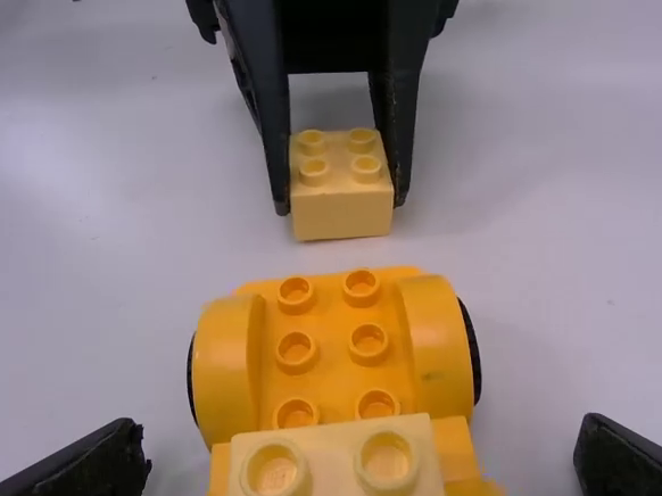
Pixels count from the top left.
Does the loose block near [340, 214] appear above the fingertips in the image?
yes
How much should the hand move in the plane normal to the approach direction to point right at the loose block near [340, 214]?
0.2 inches to the left, 1.1 inches up
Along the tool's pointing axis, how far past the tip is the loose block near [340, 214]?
2.7 inches
